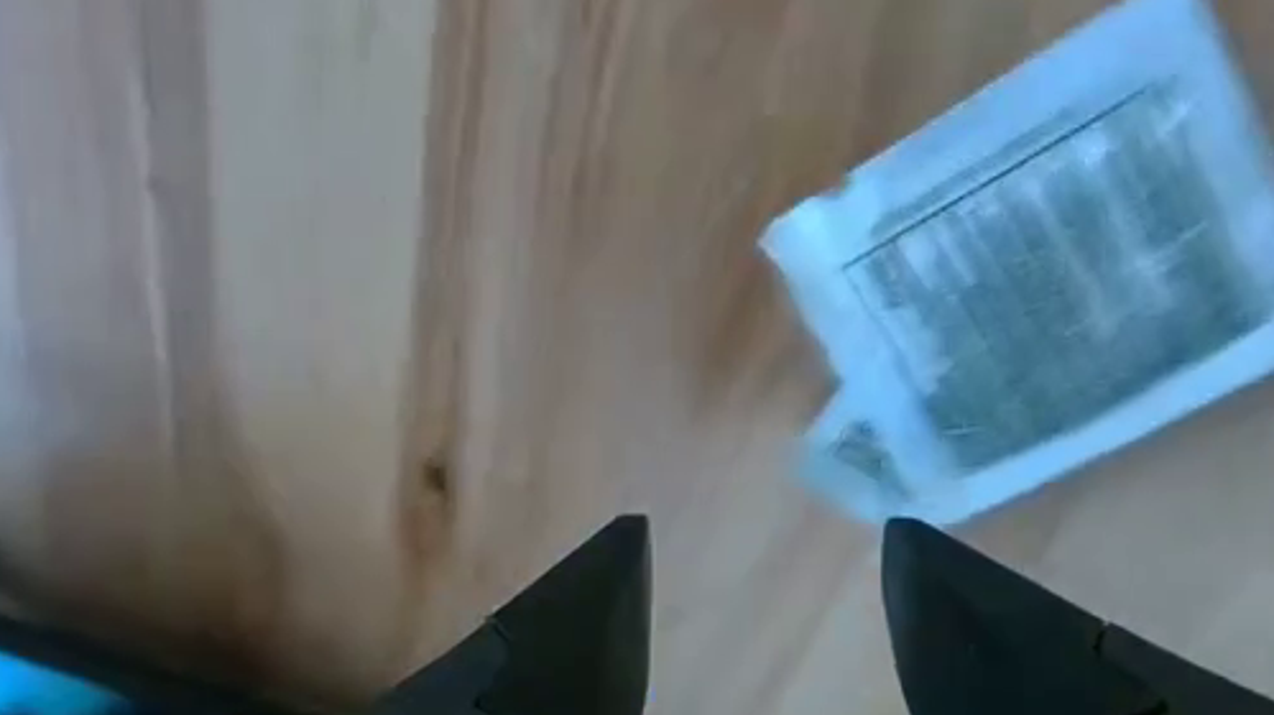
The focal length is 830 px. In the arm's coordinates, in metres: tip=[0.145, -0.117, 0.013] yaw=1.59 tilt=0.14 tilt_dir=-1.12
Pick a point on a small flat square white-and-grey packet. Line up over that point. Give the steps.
Small flat square white-and-grey packet: at (1068, 274)
Where the gripper would land: (784, 502)
Error right in the picture: about 0.035 m
Error up in the picture: about 0.036 m
Picture right, in the arm's axes = (cos(yaw), sin(yaw)) = (cos(1.59), sin(1.59)) = (-0.019, 1.000)
Picture up, in the arm's axes = (-sin(yaw), cos(yaw)) = (-1.000, -0.019)
Move = error right * picture right + error up * picture up = 0.035 * (-0.019, 1.000) + 0.036 * (-1.000, -0.019) = (-0.037, 0.034) m
Goal = tip + move = (0.145, -0.117) + (-0.037, 0.034) = (0.108, -0.083) m
Length of the move = sqrt((-0.037)^2 + 0.034^2) = 0.050 m
Lined up before moving (within 0.02 m)? 0.050 >= 0.02, so no
